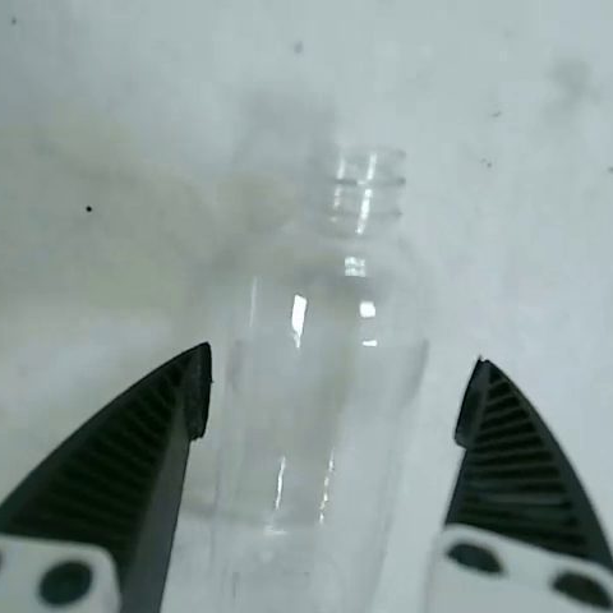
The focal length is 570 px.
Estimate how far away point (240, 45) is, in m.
0.124
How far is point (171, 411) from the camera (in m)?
0.114
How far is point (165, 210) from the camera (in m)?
0.134
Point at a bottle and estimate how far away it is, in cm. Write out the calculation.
Position in the image: (331, 345)
Endpoints: (227, 371), (414, 393)
Span in the image = sqrt((414 - 227)**2 + (393 - 371)**2) = 188 px
Real span ~ 5.0 cm
Depth = focal length * real span / span in the image = 570 * 5.0 / 188 = 15.2 cm
